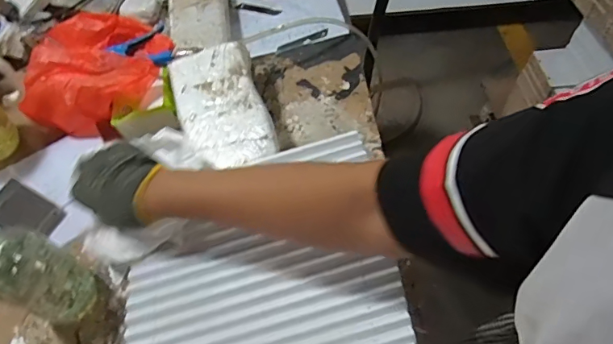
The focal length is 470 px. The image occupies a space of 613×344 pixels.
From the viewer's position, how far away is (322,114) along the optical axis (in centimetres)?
73.8

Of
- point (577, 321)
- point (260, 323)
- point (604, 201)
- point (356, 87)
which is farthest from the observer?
point (356, 87)

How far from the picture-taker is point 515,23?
1.836m

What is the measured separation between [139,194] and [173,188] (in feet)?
0.137

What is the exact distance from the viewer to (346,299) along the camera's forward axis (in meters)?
0.495

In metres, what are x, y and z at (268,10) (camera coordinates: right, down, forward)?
(-0.074, -0.310, 0.890)

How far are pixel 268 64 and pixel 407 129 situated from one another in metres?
0.931

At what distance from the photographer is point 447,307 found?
0.581m

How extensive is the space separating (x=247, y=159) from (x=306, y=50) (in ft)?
1.024

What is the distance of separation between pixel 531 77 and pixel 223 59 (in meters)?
0.990

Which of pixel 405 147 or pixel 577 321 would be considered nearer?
pixel 577 321

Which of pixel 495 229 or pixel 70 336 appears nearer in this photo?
pixel 495 229

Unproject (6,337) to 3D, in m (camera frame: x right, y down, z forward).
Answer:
(-0.392, 0.216, 0.612)

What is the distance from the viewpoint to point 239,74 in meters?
0.670

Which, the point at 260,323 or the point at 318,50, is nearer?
the point at 260,323

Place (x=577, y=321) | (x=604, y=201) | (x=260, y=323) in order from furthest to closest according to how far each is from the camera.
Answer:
(x=260, y=323) > (x=577, y=321) > (x=604, y=201)

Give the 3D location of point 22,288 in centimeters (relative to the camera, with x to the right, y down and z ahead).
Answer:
(-32.2, 13.3, 53.1)

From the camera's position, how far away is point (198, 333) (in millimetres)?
494

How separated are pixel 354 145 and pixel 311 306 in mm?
199

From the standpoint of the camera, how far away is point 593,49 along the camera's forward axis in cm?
126.4

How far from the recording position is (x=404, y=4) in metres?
1.830

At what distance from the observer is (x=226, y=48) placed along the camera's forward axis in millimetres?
695

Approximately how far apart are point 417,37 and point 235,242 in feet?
4.903
